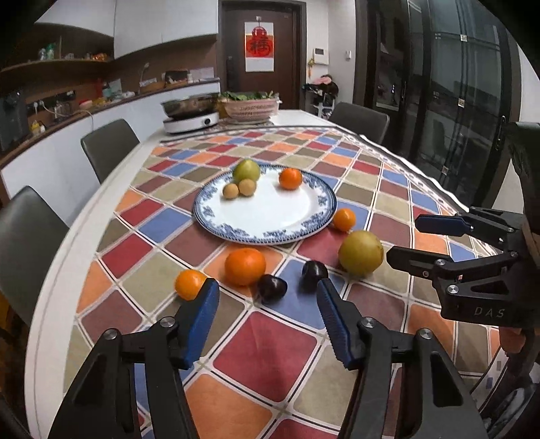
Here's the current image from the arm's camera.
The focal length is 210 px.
If the small orange fruit at pixel <343, 220> were slid straight toward the white cooker, would it move right or left across the image?
left
Want the large yellow-green pear-like fruit at pixel <360, 252> closer to the image centre? Push it from which side, left or right?
right
In a depth map where nearer surfaces are rendered brighter, which of the white cooker or the green-yellow round fruit at pixel <246, 171> would appear darker?
the white cooker
If this photo were flipped horizontally, which side of the white cooker would the small orange fruit at pixel <343, 220> appear on, left or right?
left
To hold on to the large yellow-green pear-like fruit at pixel <360, 252> with a single half-width crop, which side should I cut away, left or right?
left
